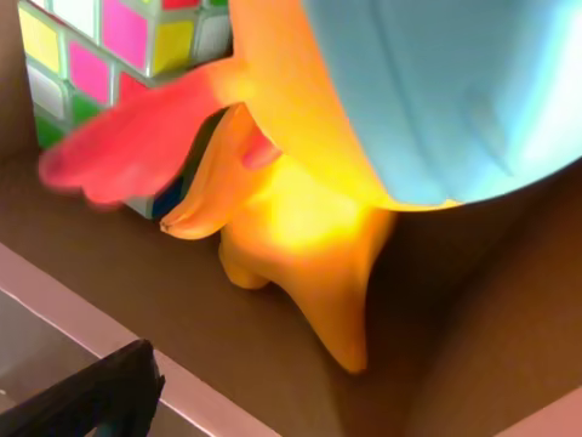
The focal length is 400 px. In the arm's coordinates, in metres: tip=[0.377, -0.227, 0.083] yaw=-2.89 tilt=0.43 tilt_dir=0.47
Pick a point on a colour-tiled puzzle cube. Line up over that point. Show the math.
Colour-tiled puzzle cube: pixel (84, 74)
Where the gripper would land: (385, 289)
Gap right in the image ≈ -0.105 m
Gap up in the image ≈ 0.052 m
Image right, in the arm's axes = (cos(yaw), sin(yaw)) = (cos(-2.89), sin(-2.89)) = (-0.969, -0.249)
Image up, in the arm's axes = (-sin(yaw), cos(yaw)) = (0.249, -0.969)
Move = gap right · image right + gap up · image up = -0.105 · (-0.969, -0.249) + 0.052 · (0.249, -0.969) = (0.115, -0.024) m
New position = tip + move = (0.377, -0.227) + (0.115, -0.024) = (0.492, -0.251) m
Length of the move = √(0.115² + (-0.024)²) = 0.117 m
Lined up already (within 0.02 m)? 0.117 ≥ 0.02, so no
